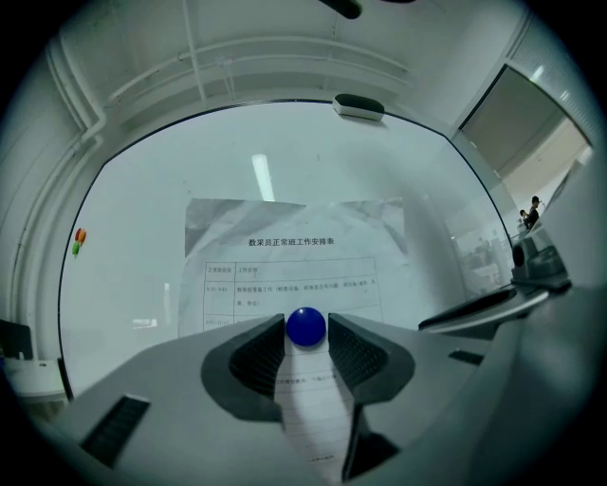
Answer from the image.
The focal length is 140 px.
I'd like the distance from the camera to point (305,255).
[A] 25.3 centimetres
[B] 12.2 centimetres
B
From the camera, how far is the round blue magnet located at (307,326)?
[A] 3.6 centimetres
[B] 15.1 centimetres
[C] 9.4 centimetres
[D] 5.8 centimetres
C
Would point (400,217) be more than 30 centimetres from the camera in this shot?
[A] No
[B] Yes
A
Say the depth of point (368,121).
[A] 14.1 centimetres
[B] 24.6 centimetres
B
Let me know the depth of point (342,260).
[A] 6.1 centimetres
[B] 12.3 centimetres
B
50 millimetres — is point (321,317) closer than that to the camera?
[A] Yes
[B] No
B
